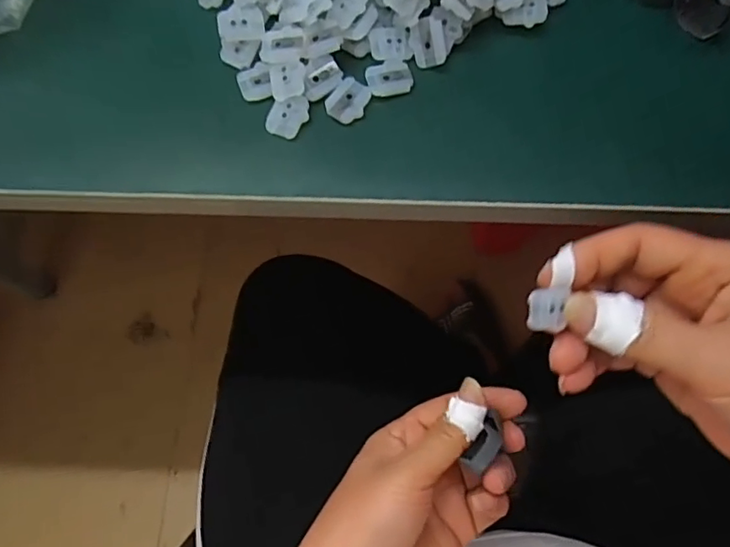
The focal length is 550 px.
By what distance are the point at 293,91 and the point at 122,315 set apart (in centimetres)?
89.4

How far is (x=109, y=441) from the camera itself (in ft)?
3.20

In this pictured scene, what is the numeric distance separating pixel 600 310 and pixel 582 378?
33mm

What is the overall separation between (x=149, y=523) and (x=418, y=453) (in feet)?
2.67

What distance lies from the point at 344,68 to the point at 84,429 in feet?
3.06

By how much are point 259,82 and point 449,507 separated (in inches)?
9.51

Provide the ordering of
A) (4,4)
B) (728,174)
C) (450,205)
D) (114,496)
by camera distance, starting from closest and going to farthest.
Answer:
(450,205), (4,4), (728,174), (114,496)

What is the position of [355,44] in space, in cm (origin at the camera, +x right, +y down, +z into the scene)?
(-0.4, -11.3, 27.4)

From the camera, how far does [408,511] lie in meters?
0.26

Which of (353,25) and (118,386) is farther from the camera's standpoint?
(118,386)

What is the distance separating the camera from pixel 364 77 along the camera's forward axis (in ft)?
0.88

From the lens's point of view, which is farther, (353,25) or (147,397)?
(147,397)

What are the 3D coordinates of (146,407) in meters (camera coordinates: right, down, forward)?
(-0.381, 0.235, 0.993)

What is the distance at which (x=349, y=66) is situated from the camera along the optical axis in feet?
0.90

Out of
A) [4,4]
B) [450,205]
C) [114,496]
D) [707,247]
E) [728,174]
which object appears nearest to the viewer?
[707,247]

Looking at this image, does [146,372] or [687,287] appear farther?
[146,372]

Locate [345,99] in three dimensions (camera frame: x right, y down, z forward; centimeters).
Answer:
(-0.9, -8.3, 26.5)

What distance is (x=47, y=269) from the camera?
40.71 inches

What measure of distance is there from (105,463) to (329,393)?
549 millimetres

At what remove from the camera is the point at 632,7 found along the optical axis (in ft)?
0.91

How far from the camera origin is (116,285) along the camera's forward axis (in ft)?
3.42

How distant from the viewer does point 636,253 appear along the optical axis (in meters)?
0.22

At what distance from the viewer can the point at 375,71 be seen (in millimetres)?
268
